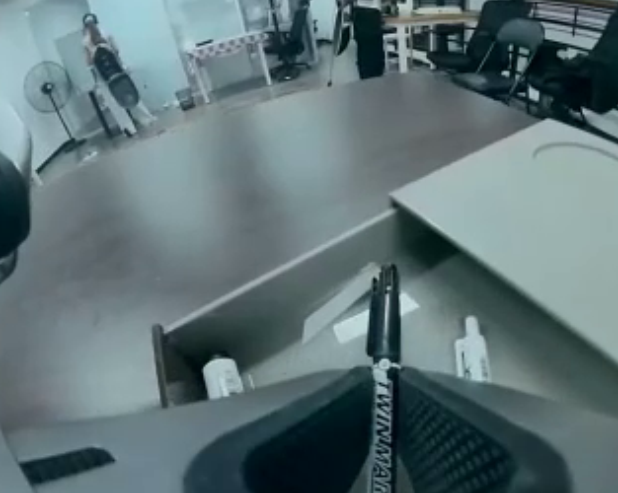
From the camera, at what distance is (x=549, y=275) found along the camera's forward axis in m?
0.095

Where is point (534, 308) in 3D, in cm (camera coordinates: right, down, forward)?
(11.3, 3.4, 12.3)

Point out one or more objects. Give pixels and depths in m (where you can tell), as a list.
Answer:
- tray (269, 306): 0.155 m
- black marker (378, 424)

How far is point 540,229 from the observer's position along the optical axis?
112 mm

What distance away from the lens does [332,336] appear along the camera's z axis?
0.508 feet

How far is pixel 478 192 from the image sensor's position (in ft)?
0.466

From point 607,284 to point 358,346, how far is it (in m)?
0.118

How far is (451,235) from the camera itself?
0.411 ft

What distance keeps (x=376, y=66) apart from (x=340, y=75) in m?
0.922

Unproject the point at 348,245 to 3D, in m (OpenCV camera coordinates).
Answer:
(0.020, 0.000, 0.156)

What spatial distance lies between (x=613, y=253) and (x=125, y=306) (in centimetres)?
30.8

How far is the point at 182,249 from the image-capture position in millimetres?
255

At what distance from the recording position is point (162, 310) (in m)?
0.208

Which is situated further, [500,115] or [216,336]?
[500,115]

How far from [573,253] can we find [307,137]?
12.83 inches

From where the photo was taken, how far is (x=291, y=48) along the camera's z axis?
13.091 ft

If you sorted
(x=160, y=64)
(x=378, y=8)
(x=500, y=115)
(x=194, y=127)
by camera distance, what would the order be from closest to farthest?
(x=500, y=115) → (x=194, y=127) → (x=378, y=8) → (x=160, y=64)

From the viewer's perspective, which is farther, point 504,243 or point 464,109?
point 464,109
